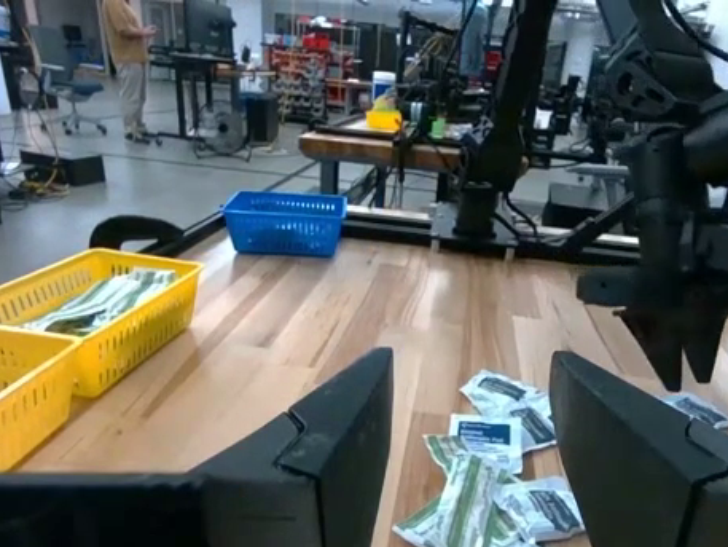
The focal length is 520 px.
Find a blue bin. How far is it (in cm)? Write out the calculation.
Location: (282, 224)
Edge pixels: (226, 221), (339, 226)
Size in the image = sqrt((339 - 226)^2 + (226 - 221)^2) = 113 px
Physical size: about 14.1 cm
Distance = focal length * physical size / size in the image = 520 * 14.1 / 113 = 64.9 cm
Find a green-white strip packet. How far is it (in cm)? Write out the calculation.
Location: (470, 487)
Edge pixels: (438, 507), (488, 518)
Size in the image = sqrt((488 - 438)^2 + (518 - 507)^2) = 51 px
Physical size: about 3.0 cm
Distance = focal length * physical size / size in the image = 520 * 3.0 / 51 = 30.6 cm
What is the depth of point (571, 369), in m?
0.096
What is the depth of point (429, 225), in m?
0.803
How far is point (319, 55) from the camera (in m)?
3.881
